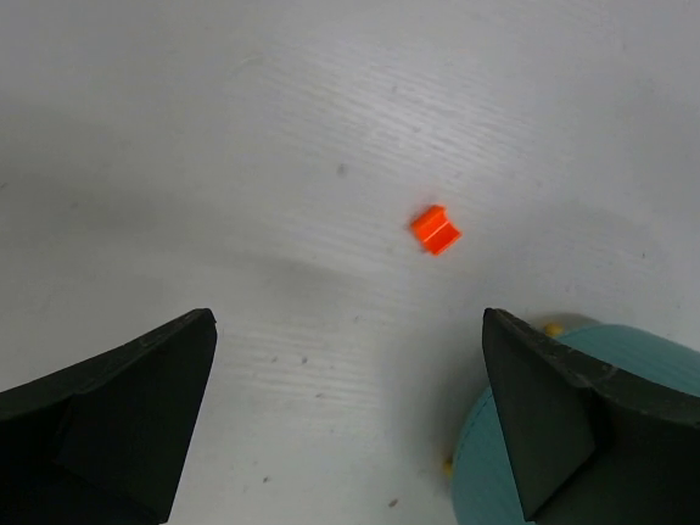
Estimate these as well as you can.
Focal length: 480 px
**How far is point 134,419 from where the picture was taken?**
about 9.9 centimetres

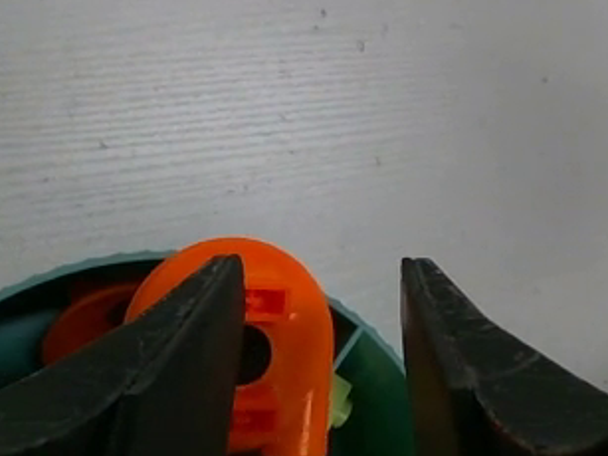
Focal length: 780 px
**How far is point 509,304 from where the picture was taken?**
about 30.9 centimetres

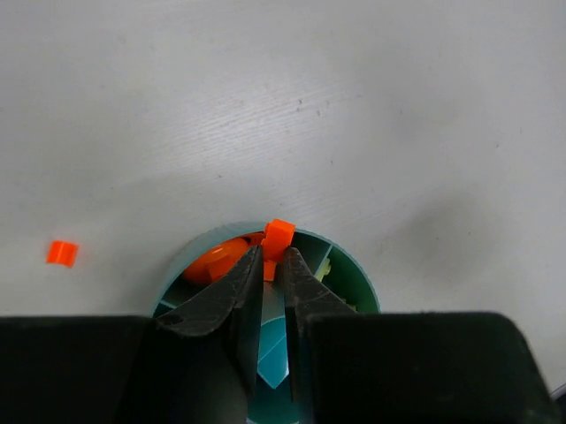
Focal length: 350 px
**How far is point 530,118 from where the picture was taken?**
about 37.8 centimetres

